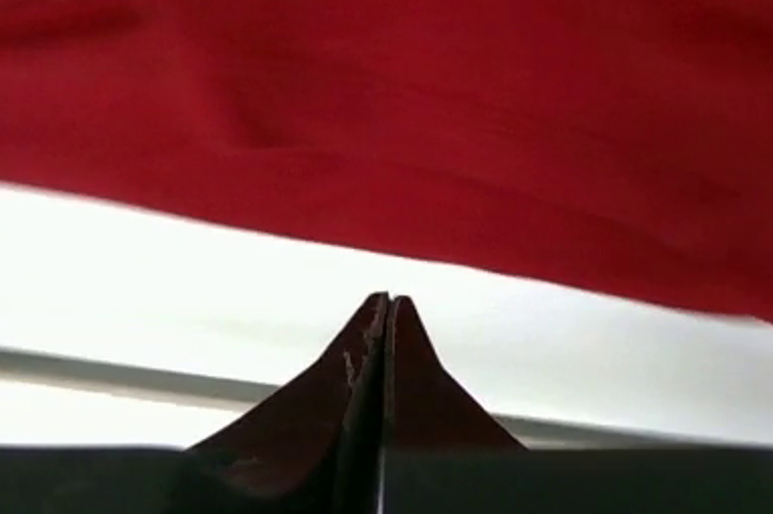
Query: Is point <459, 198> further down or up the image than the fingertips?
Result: up
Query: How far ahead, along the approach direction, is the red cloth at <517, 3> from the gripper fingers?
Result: 0.095 m
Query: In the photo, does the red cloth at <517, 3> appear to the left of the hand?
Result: no
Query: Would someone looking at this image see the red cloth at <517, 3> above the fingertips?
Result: yes
